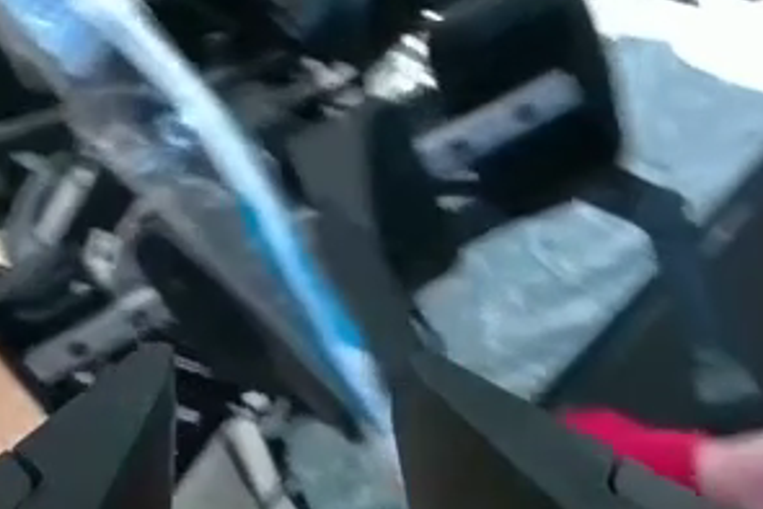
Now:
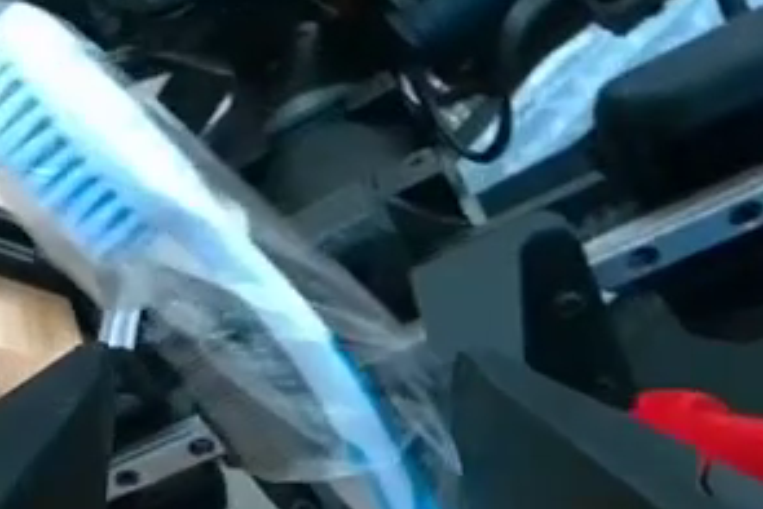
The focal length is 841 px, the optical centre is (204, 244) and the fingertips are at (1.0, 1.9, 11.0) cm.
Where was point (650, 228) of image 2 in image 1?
[461, 123]
